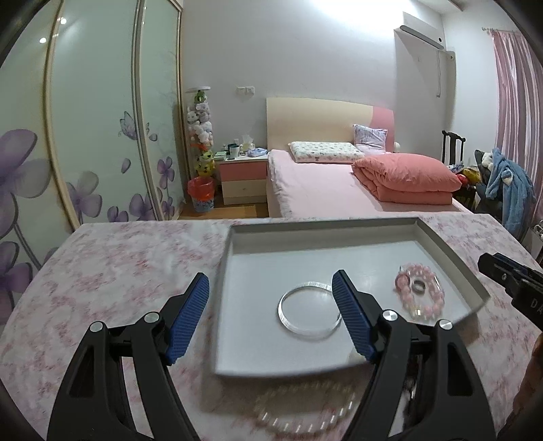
How far is the surface at (x=362, y=191) from me, looking through this camera? I need it in m. Digits only.

1.26

How far is the surface at (x=234, y=207) from me, looking through this camera? I need it in m. Digits only.

2.02

How far is the surface at (x=227, y=374) from me, looking through this camera? I need it in m. Digits only.

0.12

How far is the surface at (x=212, y=141) from me, looking through this camera? I need it in m. Digits only.

1.93

